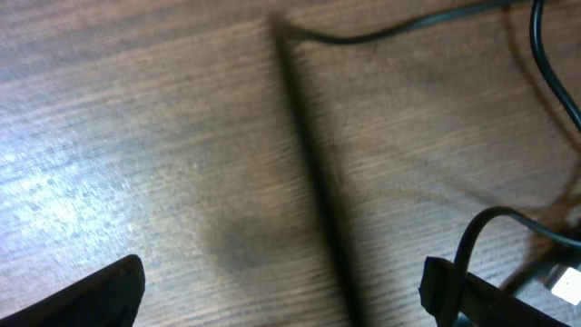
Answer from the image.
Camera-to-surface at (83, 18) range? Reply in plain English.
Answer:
Roughly 0.117 m.
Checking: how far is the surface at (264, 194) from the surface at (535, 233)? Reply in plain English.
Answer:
roughly 0.121 m
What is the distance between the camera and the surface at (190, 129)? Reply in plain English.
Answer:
It's about 0.121 m away.
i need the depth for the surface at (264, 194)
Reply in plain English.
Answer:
0.124 m.
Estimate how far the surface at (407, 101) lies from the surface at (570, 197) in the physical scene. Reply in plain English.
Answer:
That's roughly 0.086 m.
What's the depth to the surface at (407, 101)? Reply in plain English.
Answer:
Maybe 0.125 m.
